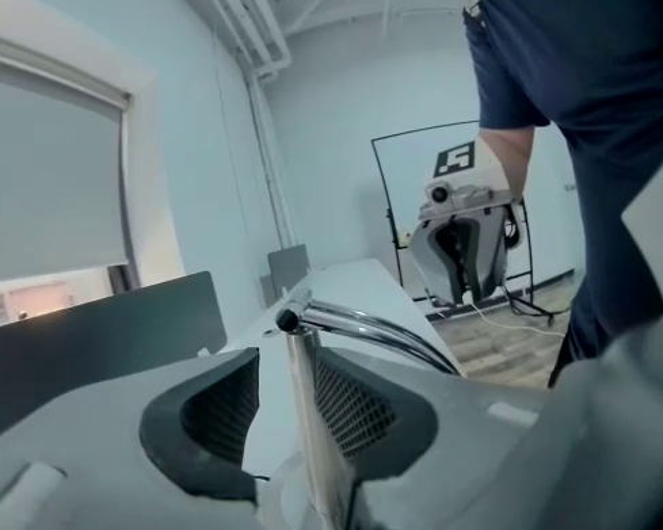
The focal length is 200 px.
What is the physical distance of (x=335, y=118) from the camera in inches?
71.03

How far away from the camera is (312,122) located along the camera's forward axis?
1803mm

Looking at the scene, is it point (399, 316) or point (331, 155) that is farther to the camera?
point (331, 155)

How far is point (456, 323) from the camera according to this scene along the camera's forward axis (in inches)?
76.64

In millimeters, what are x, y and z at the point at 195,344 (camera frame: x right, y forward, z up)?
(-340, 439, -215)

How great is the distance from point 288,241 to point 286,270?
520 millimetres

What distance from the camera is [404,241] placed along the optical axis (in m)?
1.679

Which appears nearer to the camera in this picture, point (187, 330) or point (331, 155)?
point (187, 330)

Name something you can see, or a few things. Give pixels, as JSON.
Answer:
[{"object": "person", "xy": [566, 41]}, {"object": "upright post", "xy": [308, 447]}]

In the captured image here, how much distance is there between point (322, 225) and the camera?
193.9 centimetres

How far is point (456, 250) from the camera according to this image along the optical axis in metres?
0.215

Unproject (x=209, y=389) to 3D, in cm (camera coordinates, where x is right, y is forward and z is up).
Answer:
(-4.5, 6.4, -5.0)

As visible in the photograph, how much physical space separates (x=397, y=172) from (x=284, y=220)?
1023 mm

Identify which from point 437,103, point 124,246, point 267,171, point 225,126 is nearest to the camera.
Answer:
point 124,246

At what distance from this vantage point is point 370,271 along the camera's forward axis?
1.392 meters

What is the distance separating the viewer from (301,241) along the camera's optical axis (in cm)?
190.9

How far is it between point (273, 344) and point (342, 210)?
5.108 ft

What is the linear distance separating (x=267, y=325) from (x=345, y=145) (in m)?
1.826
